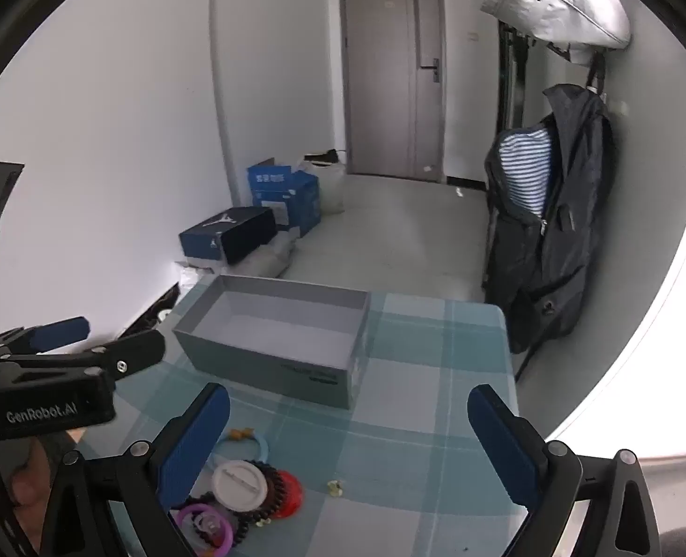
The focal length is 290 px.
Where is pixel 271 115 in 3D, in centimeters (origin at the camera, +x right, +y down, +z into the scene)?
(-42.0, -95.6, 146.1)

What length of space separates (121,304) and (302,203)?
95.8 cm

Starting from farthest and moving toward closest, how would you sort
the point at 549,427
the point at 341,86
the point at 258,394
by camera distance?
the point at 341,86, the point at 549,427, the point at 258,394

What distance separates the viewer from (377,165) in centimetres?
239.3

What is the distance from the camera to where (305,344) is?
30.5 centimetres

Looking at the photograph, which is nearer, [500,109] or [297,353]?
[297,353]

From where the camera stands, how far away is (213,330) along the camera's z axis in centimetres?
31.3

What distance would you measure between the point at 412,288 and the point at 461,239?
536mm

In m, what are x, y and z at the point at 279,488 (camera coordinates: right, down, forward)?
(-0.049, 0.154, 0.169)

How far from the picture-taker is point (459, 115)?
1.871 metres

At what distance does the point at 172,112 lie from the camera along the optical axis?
85.0cm

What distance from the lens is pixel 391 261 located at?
1.253m

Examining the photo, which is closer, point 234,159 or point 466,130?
point 234,159

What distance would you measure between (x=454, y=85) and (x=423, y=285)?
175.5 centimetres

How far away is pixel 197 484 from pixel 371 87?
2575mm

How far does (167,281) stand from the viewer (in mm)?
1021

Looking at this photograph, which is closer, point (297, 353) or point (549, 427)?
point (297, 353)

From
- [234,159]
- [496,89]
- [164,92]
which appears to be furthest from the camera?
[496,89]

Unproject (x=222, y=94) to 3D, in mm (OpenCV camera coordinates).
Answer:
(-571, -884, 1081)

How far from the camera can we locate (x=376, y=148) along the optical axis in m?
2.317

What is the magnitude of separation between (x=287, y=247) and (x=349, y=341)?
96.7 centimetres

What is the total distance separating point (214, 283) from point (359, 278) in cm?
86.8

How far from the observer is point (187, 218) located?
1077 millimetres
